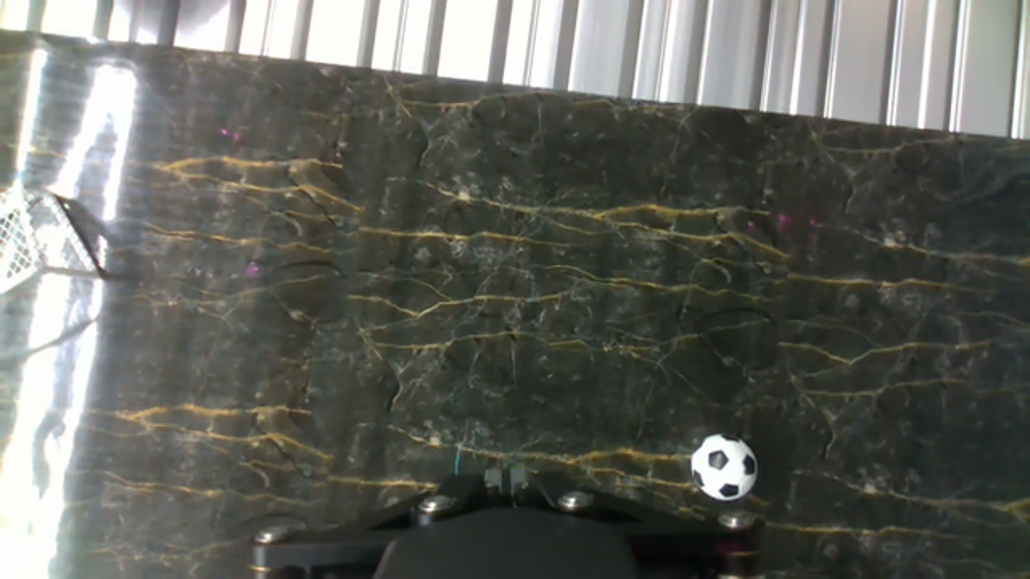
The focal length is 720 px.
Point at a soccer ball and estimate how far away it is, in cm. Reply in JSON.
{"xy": [725, 465], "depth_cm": 40.0}
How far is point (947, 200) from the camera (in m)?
0.444
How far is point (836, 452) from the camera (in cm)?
43.3
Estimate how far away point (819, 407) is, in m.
0.434
